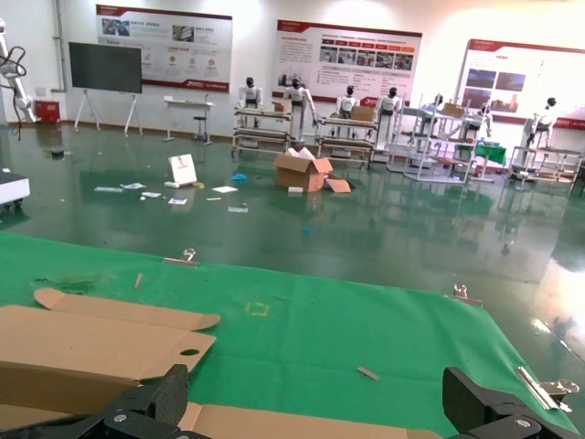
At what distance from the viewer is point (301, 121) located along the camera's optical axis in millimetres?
4994

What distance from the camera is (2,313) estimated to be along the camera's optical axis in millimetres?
510

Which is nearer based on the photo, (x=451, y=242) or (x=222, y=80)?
(x=451, y=242)

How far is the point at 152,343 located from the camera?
479 mm

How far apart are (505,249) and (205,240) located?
2500 mm

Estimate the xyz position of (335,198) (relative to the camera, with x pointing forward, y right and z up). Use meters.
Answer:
(4.023, 0.464, 0.257)

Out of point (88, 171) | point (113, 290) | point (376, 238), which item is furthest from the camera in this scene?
point (88, 171)

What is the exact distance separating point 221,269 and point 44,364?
39.2 centimetres

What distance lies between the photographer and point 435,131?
4.843 meters

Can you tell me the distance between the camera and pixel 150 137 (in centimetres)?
547.5

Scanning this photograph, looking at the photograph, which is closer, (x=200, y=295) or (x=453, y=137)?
(x=200, y=295)

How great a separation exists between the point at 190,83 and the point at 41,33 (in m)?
2.037

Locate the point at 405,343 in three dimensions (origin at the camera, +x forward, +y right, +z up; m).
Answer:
(0.575, 0.179, -0.196)

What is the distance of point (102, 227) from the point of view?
270.8cm

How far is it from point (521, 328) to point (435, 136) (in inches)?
131.31

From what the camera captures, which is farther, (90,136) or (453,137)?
(90,136)

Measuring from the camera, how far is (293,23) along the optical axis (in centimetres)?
473.5

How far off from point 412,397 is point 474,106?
4845 mm

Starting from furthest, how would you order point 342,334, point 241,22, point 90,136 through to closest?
point 90,136, point 241,22, point 342,334

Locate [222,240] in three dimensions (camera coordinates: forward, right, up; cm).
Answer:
(276.5, -55.3, -14.7)

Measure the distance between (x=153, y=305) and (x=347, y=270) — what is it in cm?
200.8

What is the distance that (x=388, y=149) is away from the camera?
16.939 feet

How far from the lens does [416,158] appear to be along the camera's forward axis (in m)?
5.208
